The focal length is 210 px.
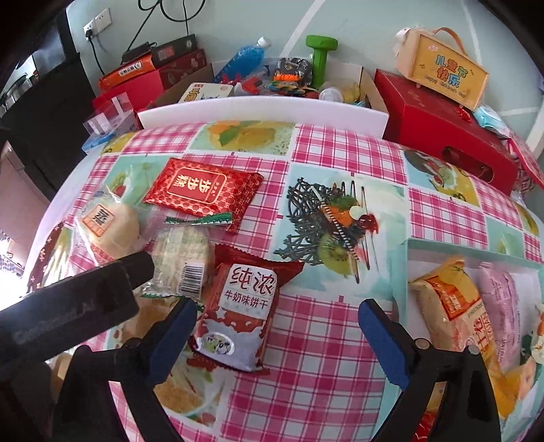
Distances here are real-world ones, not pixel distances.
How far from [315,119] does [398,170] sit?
125 mm

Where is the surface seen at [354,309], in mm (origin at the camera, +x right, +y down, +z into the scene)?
(58, 51, 141)

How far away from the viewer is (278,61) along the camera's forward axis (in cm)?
34.0

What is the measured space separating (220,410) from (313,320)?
96mm

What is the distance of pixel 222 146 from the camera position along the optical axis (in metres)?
0.212

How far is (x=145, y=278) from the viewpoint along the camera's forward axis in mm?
107

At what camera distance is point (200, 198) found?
17.7 centimetres

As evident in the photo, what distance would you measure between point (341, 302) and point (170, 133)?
0.284m

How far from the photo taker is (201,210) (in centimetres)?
17.2

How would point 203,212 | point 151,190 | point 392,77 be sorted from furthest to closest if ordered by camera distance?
point 392,77 → point 151,190 → point 203,212

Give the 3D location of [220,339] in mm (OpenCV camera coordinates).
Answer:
(-33, 59, 111)

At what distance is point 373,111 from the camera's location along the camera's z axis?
0.211 m

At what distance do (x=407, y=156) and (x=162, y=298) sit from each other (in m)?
0.291

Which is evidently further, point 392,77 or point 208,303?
point 392,77

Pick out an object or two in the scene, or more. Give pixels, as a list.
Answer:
- tray (472, 251)

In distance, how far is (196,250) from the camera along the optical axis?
146 millimetres

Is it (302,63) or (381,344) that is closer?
(381,344)

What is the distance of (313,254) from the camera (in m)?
0.162
